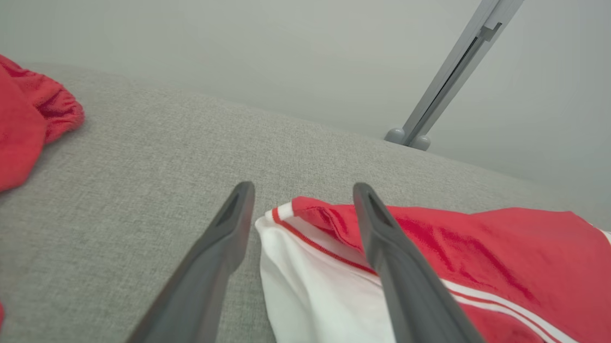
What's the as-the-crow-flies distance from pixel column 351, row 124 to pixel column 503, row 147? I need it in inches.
Roughly 15.2 inches
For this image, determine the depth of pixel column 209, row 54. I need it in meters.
Roughly 0.549 meters
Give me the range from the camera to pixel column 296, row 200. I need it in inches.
Roughly 6.1 inches
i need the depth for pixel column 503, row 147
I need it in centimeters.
Roughly 64.0 centimeters
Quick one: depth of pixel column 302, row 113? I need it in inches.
Roughly 24.5 inches
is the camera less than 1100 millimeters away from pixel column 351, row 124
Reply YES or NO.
YES
